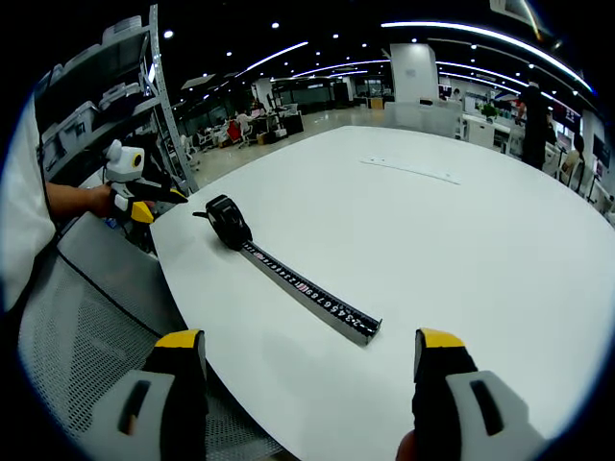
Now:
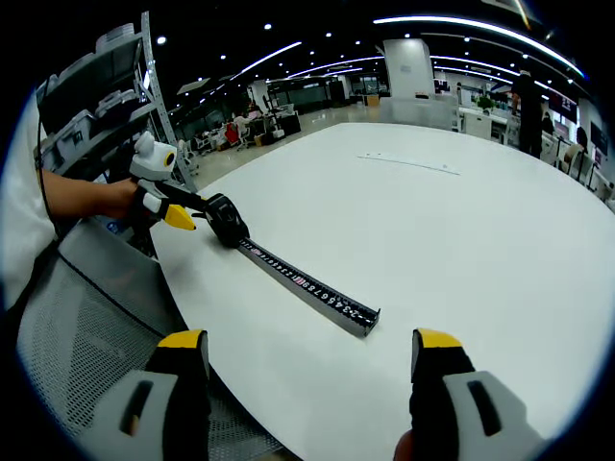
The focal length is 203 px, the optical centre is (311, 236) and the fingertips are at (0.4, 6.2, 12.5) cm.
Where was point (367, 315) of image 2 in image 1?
[369, 325]
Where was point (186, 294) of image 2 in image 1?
[187, 294]
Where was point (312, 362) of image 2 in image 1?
[314, 368]
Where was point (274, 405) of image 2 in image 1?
[274, 408]
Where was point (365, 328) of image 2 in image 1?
[367, 337]
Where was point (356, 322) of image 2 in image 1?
[358, 331]
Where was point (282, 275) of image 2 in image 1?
[286, 281]
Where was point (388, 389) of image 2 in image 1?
[387, 395]
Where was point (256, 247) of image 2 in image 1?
[258, 251]
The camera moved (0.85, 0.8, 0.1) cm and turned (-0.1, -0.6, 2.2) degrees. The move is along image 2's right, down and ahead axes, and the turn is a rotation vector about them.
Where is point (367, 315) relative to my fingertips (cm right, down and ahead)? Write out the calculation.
Same point in image 1: (369, 325)
Lens distortion: small
With the camera's turn undone = (369, 325) rotated by (0.1, 0.6, -2.2) degrees = (375, 323)
Shift in x = 375 - 367 = 8 px, too small to triangulate
Depth by eye ≈ 18.4 cm
Right of the camera ≈ 5.5 cm
Down from the camera ≈ 7.8 cm
Offset = (right, down, depth) - fingertips = (5.5, 7.8, 18.4) - (0.4, 6.2, 12.5) = (5.1, 1.6, 5.9) cm
If I closed now, would that point be between the fingertips? no
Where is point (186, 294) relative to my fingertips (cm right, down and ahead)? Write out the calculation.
Same point in image 1: (187, 294)
Lens distortion: too large to triangulate
Depth by eye ≈ 26.9 cm
Right of the camera ≈ -19.8 cm
Down from the camera ≈ 9.1 cm
Offset = (right, down, depth) - fingertips = (-19.8, 9.1, 26.9) - (0.4, 6.2, 12.5) = (-20.2, 2.9, 14.4) cm
If I closed now, would that point be between the fingertips? no
